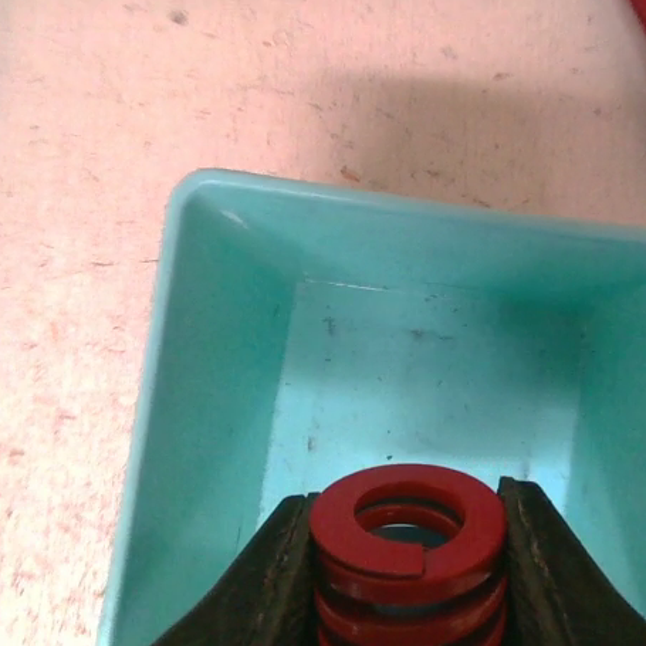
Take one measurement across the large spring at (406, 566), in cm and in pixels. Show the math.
True span ~ 2.6 cm
Opposite edges: (317, 566), (501, 566)
Apparent span = 501 - 317 = 184 px
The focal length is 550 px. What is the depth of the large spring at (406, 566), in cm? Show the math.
Depth = focal length * true span / apparent span = 550 * 2.6 / 184 = 7.8 cm
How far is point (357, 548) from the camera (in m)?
0.077
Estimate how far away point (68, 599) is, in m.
0.169
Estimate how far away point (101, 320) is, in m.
0.176
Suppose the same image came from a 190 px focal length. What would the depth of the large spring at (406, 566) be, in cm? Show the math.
Depth = focal length * true span / apparent span = 190 * 2.6 / 184 = 2.7 cm
